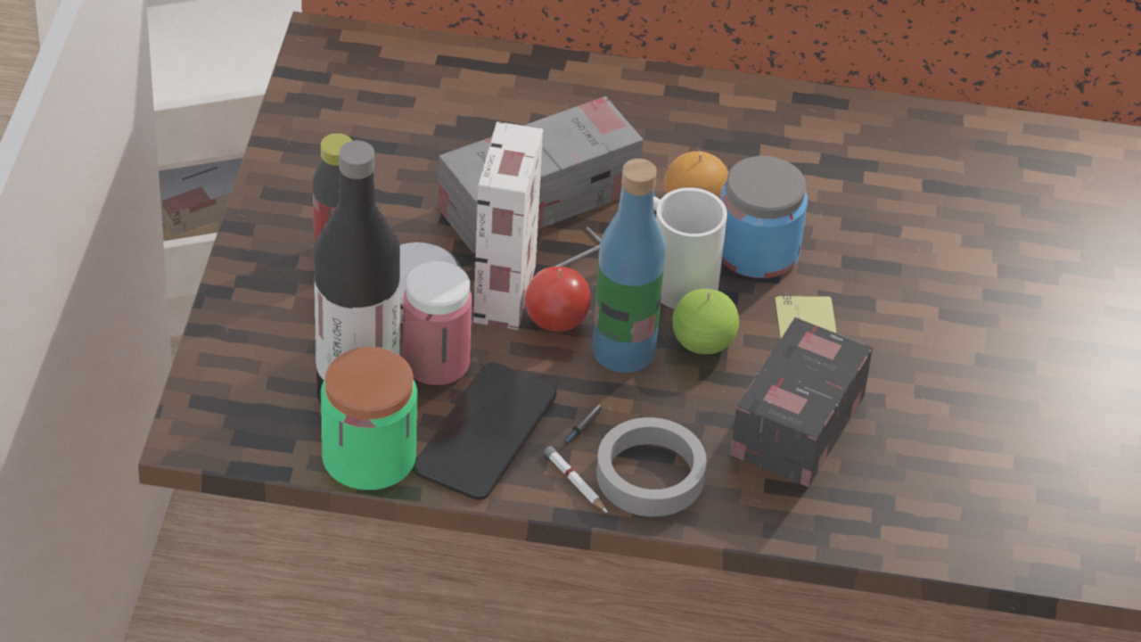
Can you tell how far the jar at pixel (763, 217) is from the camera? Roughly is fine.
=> 2.8 meters.
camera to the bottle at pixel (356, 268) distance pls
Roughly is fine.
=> 2.6 meters.
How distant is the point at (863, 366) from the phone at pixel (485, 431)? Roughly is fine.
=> 0.4 meters.
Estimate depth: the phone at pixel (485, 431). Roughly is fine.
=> 2.7 meters.
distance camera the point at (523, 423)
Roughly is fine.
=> 2.7 meters.
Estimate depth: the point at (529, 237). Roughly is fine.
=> 2.8 meters.
